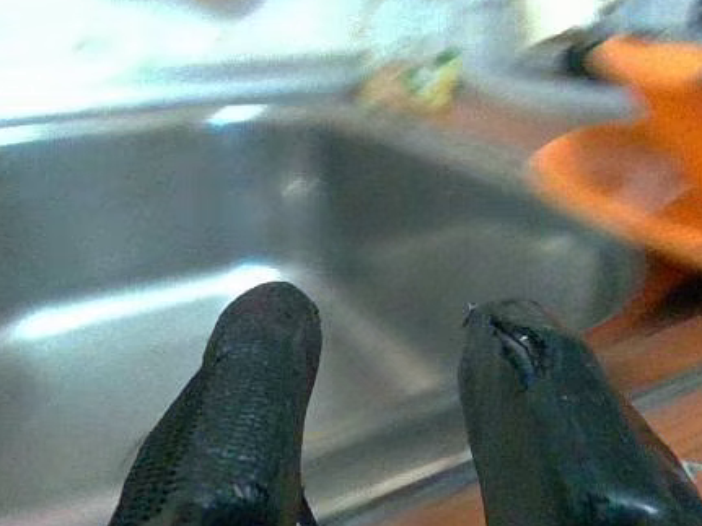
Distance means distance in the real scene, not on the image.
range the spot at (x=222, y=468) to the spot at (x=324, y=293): 47 centimeters.
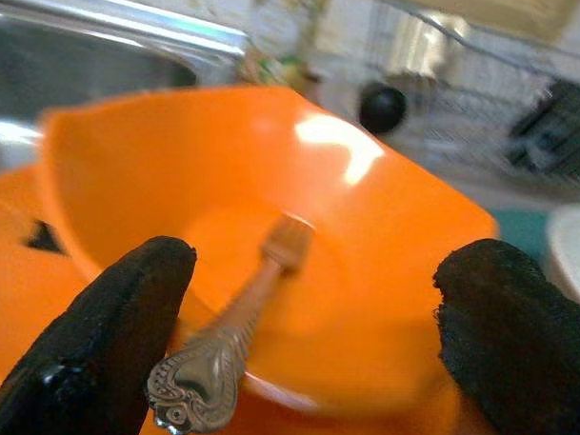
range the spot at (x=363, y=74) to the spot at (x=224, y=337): 50 centimeters.
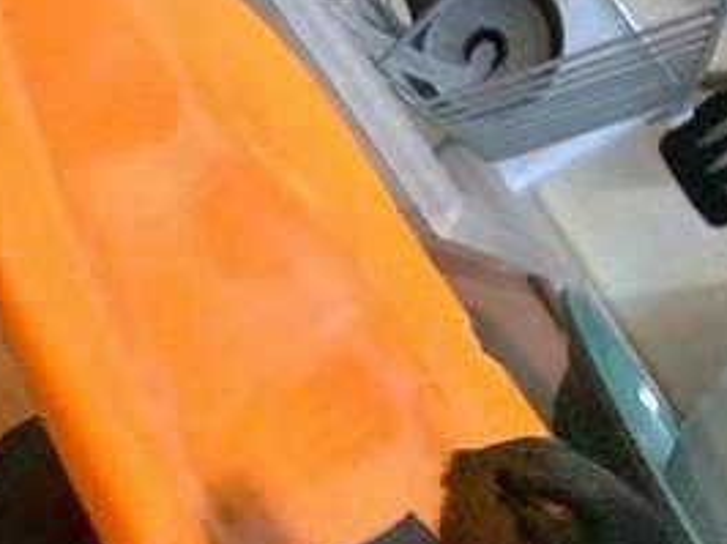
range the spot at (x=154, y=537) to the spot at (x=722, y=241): 73 centimeters.
